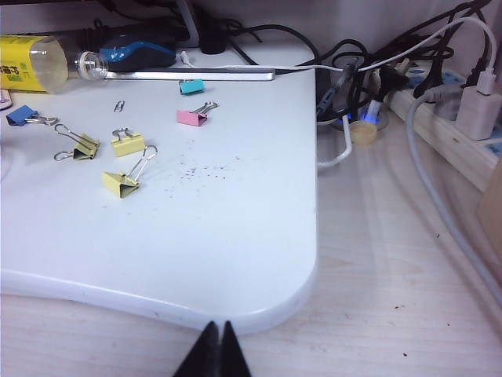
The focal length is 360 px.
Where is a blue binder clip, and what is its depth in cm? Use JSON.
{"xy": [189, 86], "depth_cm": 39.9}
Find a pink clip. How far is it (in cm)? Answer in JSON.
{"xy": [194, 118], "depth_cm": 34.2}
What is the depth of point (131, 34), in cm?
45.8
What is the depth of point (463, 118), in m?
0.346
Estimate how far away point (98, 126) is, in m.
0.355
